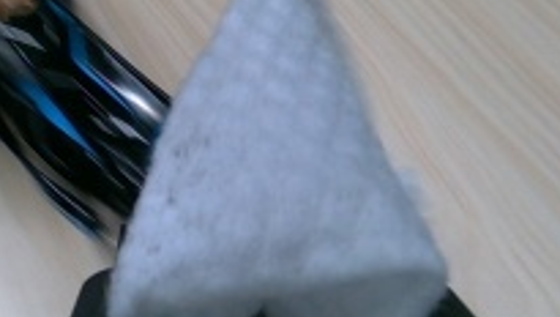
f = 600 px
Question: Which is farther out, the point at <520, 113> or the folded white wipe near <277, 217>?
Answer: The point at <520, 113>

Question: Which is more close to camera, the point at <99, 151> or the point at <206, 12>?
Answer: The point at <99, 151>

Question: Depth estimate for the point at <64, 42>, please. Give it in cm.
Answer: 15.7 cm

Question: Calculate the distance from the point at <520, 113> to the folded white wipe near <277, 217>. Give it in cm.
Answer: 19.3 cm

